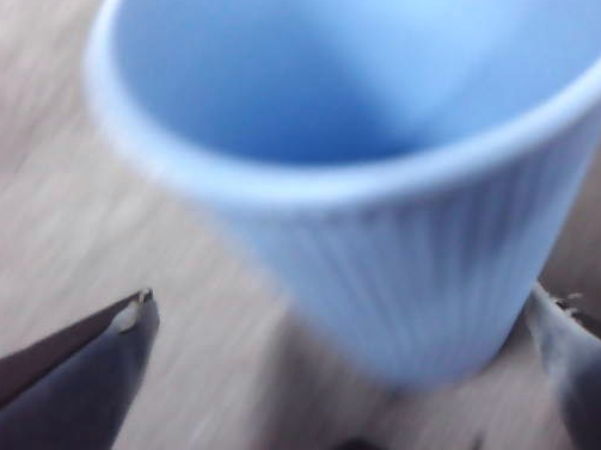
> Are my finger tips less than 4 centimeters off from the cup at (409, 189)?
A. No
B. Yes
A
